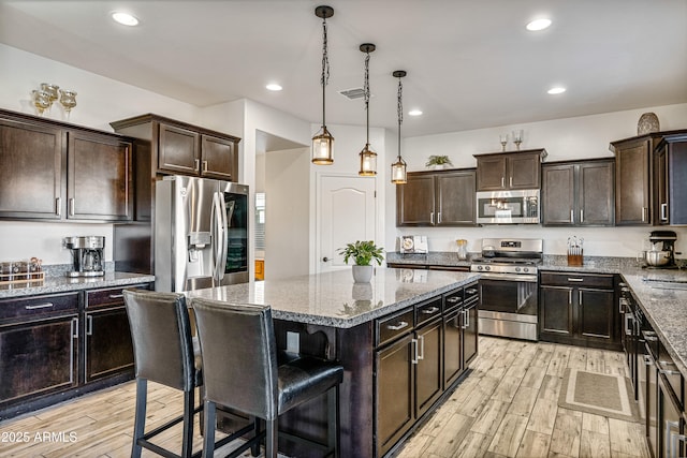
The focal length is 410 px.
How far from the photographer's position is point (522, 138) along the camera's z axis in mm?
5516

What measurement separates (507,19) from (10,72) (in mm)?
3863

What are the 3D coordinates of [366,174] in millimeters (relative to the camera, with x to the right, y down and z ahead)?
(186, -441, 3275)

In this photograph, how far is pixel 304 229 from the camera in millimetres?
5633

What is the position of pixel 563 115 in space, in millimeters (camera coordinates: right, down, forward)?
(2764, -1433, 5125)

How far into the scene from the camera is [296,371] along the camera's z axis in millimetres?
1901

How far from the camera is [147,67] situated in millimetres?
3635

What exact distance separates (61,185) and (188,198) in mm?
969

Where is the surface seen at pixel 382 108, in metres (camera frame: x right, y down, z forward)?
(0.47, -1.45, 4.91)

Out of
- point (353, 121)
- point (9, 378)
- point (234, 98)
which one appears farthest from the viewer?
point (353, 121)

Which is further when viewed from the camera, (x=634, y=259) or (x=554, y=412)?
(x=634, y=259)

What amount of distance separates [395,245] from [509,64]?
3260 millimetres

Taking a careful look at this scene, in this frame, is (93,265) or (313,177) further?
(313,177)

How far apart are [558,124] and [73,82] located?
217 inches

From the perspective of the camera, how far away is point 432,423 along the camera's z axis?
9.10 feet

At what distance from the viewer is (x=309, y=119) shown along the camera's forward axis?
214 inches

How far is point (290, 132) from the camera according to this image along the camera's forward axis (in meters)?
5.21

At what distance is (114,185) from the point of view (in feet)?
12.1

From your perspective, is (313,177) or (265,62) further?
(313,177)

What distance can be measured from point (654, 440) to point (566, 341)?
9.70ft

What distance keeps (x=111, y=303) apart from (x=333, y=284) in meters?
1.90

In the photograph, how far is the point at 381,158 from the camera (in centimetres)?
578

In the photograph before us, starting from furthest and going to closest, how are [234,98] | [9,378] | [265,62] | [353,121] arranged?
[353,121] > [234,98] > [265,62] > [9,378]
